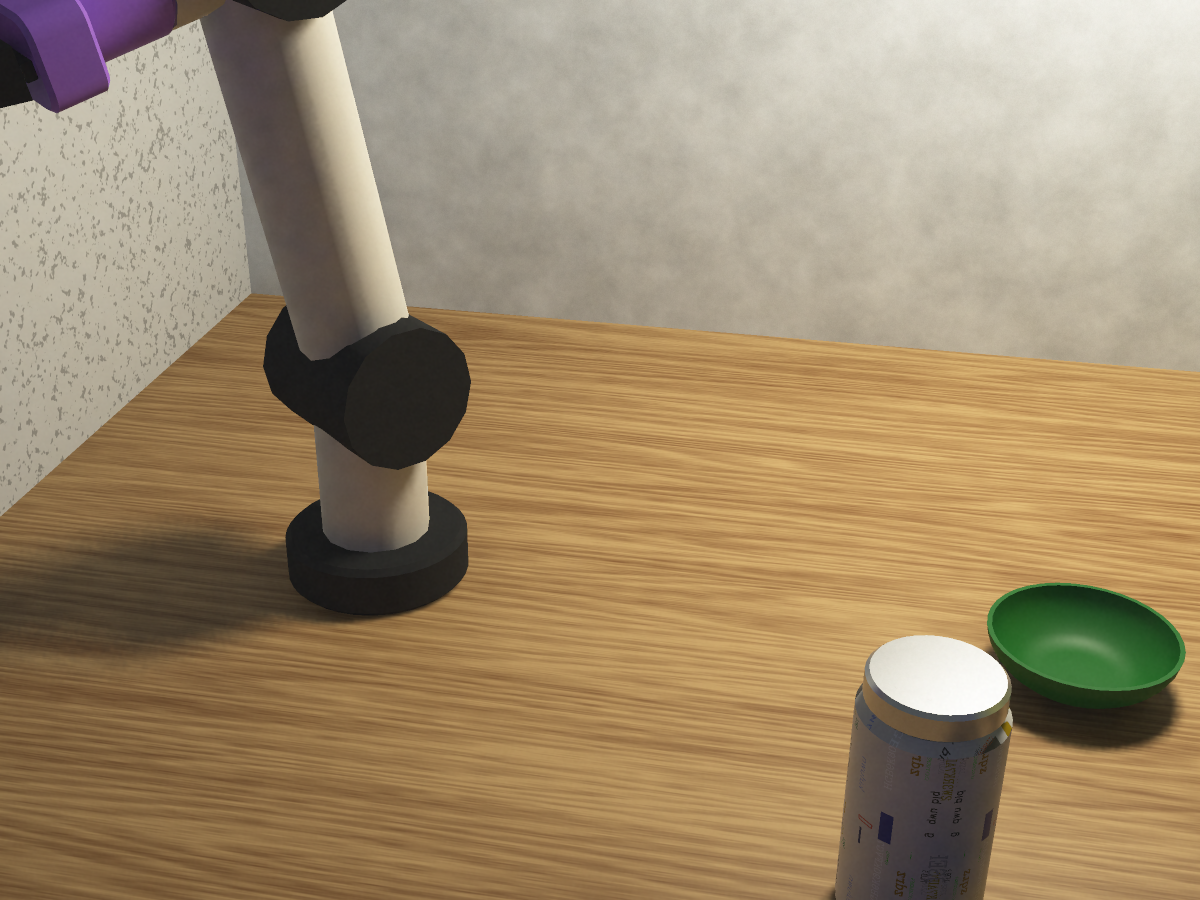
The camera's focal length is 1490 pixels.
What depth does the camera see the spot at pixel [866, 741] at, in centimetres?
67.4 cm.
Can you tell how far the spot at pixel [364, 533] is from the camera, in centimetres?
96.3 cm.
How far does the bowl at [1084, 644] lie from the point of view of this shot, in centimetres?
93.5 cm.
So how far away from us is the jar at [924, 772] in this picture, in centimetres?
65.7 cm.
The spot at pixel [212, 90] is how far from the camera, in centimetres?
134.7 cm.
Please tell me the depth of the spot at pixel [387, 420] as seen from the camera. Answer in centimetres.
91.0 cm.
